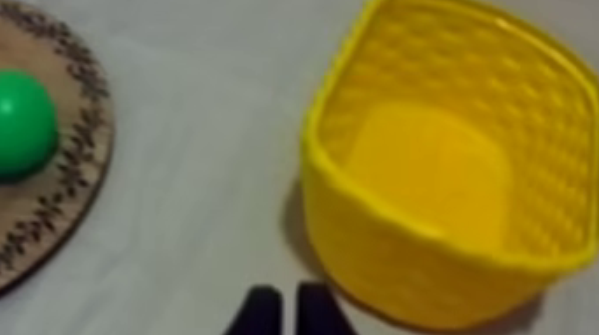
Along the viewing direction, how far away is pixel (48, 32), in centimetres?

The camera is 50.7 centimetres from pixel (48, 32).

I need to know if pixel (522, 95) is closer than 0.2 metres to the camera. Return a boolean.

False

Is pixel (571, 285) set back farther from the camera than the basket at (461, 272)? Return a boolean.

True

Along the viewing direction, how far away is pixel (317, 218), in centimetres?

I'd estimate 38.7 centimetres.

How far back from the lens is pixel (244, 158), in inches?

I'd say 18.8 inches.

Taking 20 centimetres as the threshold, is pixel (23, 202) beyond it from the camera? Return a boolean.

True

